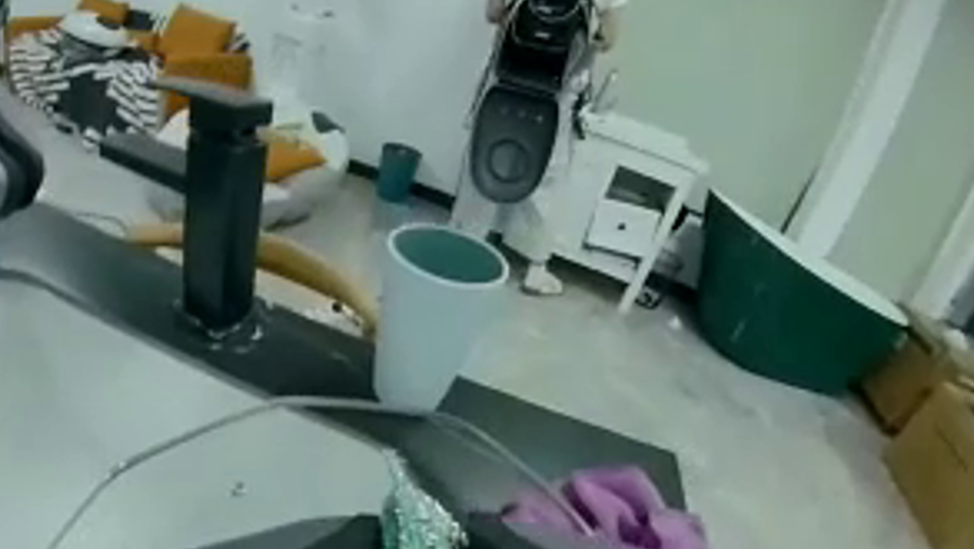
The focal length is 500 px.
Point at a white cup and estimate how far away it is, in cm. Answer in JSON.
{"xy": [447, 284], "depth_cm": 29.2}
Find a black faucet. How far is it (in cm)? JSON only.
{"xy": [217, 174], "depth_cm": 31.5}
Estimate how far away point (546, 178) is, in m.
2.04
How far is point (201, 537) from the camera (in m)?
0.25
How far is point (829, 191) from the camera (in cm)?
231.1
